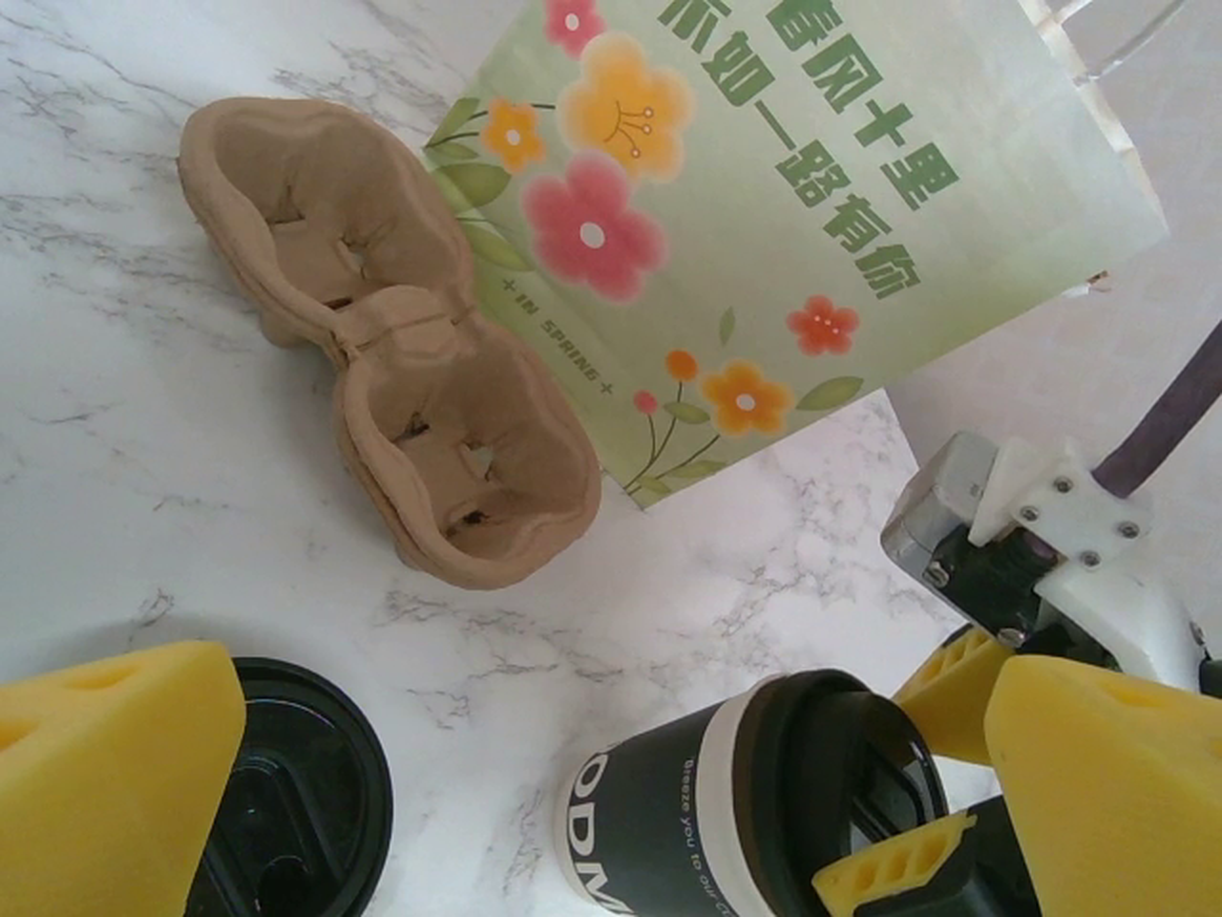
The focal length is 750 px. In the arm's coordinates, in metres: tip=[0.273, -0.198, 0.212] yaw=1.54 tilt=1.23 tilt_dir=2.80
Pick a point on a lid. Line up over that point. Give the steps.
Lid: at (298, 841)
Where the gripper would land: (233, 815)
Offset right in the image ≈ 0.018 m
Offset up in the image ≈ -0.004 m
Image right, in the arm's axes = (cos(yaw), sin(yaw)) = (cos(1.54), sin(1.54)) = (0.031, 1.000)
Image up, in the arm's axes = (-sin(yaw), cos(yaw)) = (-1.000, 0.031)
Move = offset right × image right + offset up × image up = 0.018 × (0.031, 1.000) + (-0.004) × (-1.000, 0.031) = (0.005, 0.018) m
Target = tip + move = (0.273, -0.198) + (0.005, 0.018) = (0.278, -0.180) m
Distance to move = √(0.005² + 0.018²) = 0.019 m
Lined up already (within 0.02 m)? 0.019 < 0.02, so yes
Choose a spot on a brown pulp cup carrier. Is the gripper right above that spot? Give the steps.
Brown pulp cup carrier: at (333, 228)
Where the gripper would land: (233, 815)
Offset right in the image ≈ -0.019 m, after correcting for the viewing angle (in raw pixels, the point is right of the landing spot)
Offset up in the image ≈ 0.245 m
Image right, in the arm's axes = (cos(yaw), sin(yaw)) = (cos(1.54), sin(1.54)) = (0.031, 1.000)
Image up, in the arm's axes = (-sin(yaw), cos(yaw)) = (-1.000, 0.031)
Move = offset right × image right + offset up × image up = -0.019 × (0.031, 1.000) + 0.245 × (-1.000, 0.031) = (-0.246, -0.011) m
Target = tip + move = (0.273, -0.198) + (-0.246, -0.011) = (0.027, -0.209) m
Distance to move = √((-0.246)² + (-0.011)²) = 0.246 m
Lined up (within 0.02 m)? 0.246 ≥ 0.02, so no
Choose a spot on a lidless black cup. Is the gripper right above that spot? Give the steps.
Lidless black cup: at (715, 816)
Where the gripper would land: (233, 815)
Offset right in the image ≈ 0.127 m
Offset up in the image ≈ 0.009 m
Image right, in the arm's axes = (cos(yaw), sin(yaw)) = (cos(1.54), sin(1.54)) = (0.031, 1.000)
Image up, in the arm's axes = (-sin(yaw), cos(yaw)) = (-1.000, 0.031)
Move = offset right × image right + offset up × image up = 0.127 × (0.031, 1.000) + 0.009 × (-1.000, 0.031) = (-0.005, 0.127) m
Target = tip + move = (0.273, -0.198) + (-0.005, 0.127) = (0.268, -0.071) m
Distance to move = √((-0.005)² + 0.127²) = 0.127 m
Lined up (within 0.02 m)? 0.127 ≥ 0.02, so no
